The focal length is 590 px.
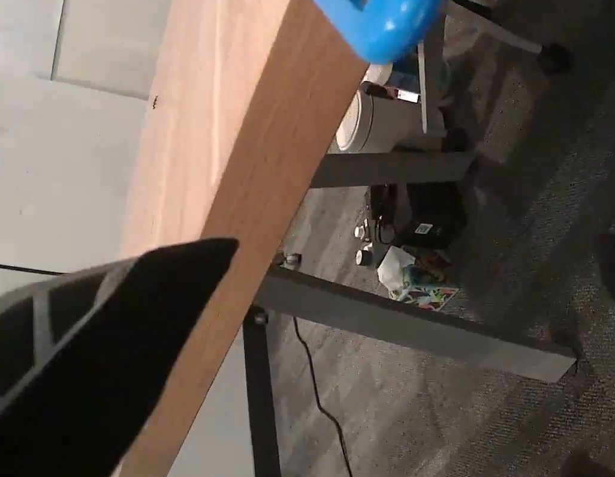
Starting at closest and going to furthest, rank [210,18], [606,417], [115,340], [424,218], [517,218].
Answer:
[115,340], [210,18], [606,417], [517,218], [424,218]

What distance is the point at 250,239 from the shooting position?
25.4 cm

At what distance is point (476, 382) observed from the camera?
4.322 feet

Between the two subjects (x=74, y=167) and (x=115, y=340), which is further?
(x=74, y=167)

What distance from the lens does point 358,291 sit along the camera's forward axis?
0.934 metres

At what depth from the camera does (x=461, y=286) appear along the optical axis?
4.561 ft

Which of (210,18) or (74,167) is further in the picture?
(74,167)

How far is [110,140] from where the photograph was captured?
3.016m

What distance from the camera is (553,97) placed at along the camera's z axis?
1109 millimetres

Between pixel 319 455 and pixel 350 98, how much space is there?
2.141 meters

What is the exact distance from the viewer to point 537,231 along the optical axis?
1137mm

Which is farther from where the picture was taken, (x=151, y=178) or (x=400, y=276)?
(x=400, y=276)

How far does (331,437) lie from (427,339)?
123.1cm

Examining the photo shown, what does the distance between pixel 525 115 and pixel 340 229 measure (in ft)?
3.369

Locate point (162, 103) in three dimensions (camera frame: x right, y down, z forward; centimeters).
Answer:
(-17.8, -15.7, 71.1)

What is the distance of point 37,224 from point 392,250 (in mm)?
1722

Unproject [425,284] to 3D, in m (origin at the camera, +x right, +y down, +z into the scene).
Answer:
(0.273, 0.118, 1.409)

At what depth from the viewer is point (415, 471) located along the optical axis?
5.036ft

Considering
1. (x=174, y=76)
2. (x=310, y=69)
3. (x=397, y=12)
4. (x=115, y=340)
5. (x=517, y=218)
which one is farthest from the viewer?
(x=517, y=218)

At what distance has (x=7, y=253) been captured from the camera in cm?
240.3

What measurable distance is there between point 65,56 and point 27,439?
3.523 metres

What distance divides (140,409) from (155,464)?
14.75 inches

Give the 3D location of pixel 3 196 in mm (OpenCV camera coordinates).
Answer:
(-1293, -152, 2560)
